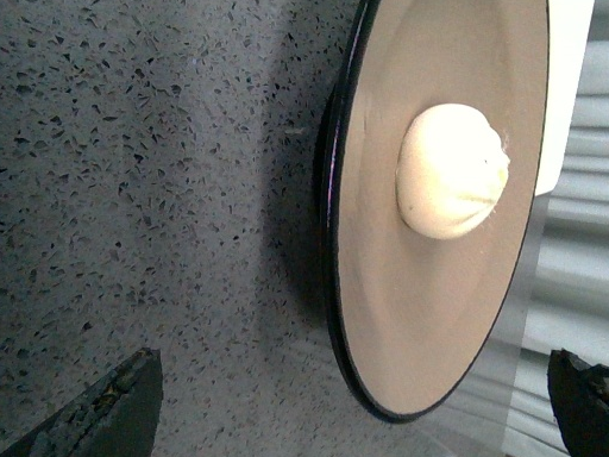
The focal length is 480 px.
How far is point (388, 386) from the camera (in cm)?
18.3
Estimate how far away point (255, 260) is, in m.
0.175
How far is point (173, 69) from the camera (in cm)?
13.2
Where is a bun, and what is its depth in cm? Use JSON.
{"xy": [451, 170], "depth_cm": 18.6}
